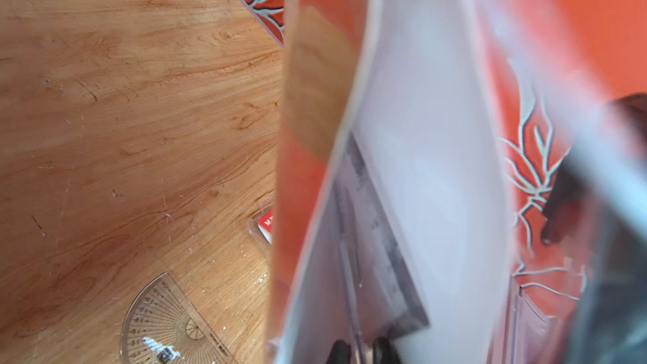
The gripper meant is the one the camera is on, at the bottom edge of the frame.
**How long is a straight line from the fingertips to the ruler near [178, 363]?
A) 49.5 cm
B) 21.3 cm
C) 32.5 cm
D) 75.4 cm**
B)

